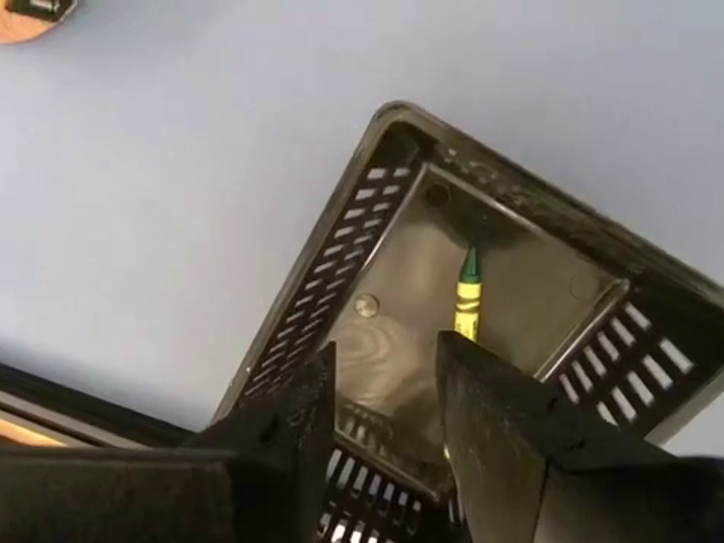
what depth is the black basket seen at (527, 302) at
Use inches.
approx. 7.6 in
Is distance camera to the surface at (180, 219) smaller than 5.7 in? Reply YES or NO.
NO
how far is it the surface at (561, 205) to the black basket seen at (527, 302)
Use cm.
approx. 7.2 cm
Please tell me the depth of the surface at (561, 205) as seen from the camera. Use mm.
approx. 129 mm
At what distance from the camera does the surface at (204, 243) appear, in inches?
approx. 8.6 in
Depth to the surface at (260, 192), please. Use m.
approx. 0.205 m
